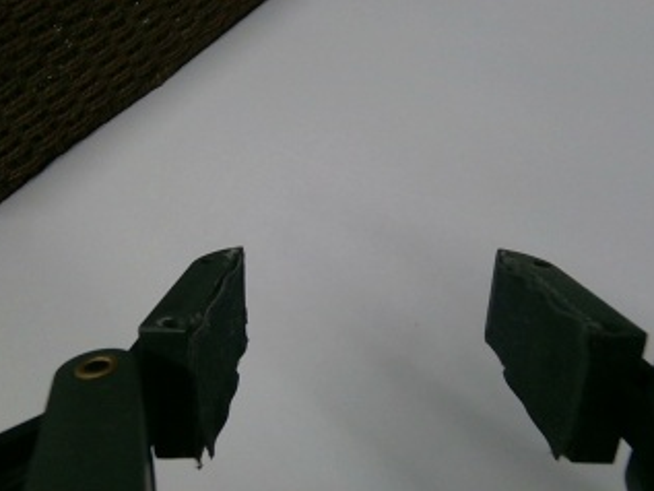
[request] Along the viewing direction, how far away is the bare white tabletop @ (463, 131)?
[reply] 26.5cm
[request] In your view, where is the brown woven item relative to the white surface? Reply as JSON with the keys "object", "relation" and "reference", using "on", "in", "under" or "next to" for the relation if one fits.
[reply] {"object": "brown woven item", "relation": "on", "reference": "white surface"}
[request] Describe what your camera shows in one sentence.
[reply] Two dark gripper fingers with worn, ragged pads are spread open above a plain white surface, with a dark brown woven item in the upper left corner.
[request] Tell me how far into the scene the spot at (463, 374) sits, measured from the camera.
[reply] 18.4cm
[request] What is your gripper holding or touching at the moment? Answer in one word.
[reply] Nothing
